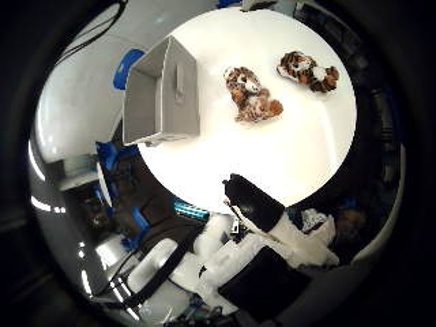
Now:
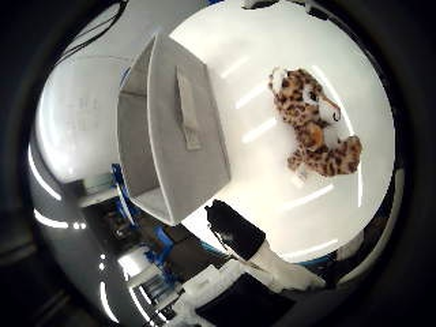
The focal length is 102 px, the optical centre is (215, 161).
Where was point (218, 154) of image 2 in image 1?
[193, 114]
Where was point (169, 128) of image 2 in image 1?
[170, 89]
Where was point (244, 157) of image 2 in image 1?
[210, 118]
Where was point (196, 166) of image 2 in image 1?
[179, 112]
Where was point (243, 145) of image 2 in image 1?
[209, 110]
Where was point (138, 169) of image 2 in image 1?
[134, 124]
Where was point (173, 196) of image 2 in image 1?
[166, 117]
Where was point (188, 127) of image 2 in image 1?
[179, 91]
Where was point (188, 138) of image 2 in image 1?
[177, 96]
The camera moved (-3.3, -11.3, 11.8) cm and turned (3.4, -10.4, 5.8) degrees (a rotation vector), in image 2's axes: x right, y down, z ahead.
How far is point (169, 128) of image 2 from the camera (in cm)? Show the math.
Same point in image 1: (170, 89)
Lens distortion: too large to triangulate
Depth by eye ≈ 11.2 cm
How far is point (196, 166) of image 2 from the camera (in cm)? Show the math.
Same point in image 1: (179, 112)
Lens distortion: too large to triangulate
Depth by eye ≈ 14.5 cm
